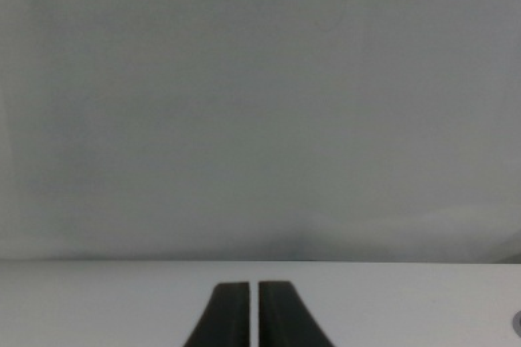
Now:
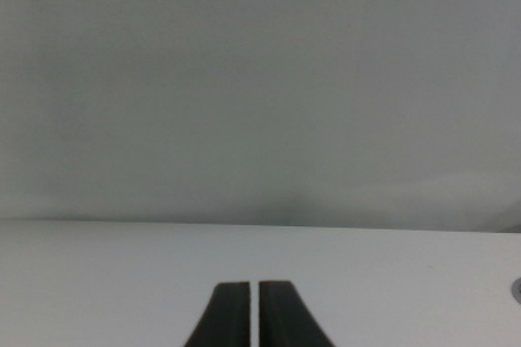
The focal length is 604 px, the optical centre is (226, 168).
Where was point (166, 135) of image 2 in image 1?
[175, 177]
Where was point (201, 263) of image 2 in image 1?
hidden
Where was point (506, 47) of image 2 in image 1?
[501, 86]
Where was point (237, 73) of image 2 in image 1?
[241, 117]
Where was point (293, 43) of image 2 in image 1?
[295, 88]
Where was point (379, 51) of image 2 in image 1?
[378, 93]
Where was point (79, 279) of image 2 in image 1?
[95, 321]
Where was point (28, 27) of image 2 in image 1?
[41, 80]
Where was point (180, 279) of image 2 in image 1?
[191, 319]
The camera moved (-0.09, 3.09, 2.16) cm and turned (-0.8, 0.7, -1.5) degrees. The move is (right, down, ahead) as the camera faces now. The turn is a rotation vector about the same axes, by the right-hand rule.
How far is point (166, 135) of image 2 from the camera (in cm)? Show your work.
In image 1: (175, 177)
Lens distortion: small
Without the rotation = (175, 177) rotated by (0.8, -0.7, 1.5) degrees = (167, 167)
Disparity in y = 167 − 135 = 32 px
Pixels from centre = 167 − 168 = -1 px
Depth = (focal length × move down − pixels from centre × move ahead) ÷ disparity = (604 × 3.09 − (-1) × 2.16) ÷ 32 = (1866.36 − (-2.16)) ÷ 32 = 1868.52 ÷ 32 = 58.4 cm
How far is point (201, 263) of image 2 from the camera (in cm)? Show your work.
In image 1: hidden, so can't triangulate
Estimated depth ≈ 55.1 cm
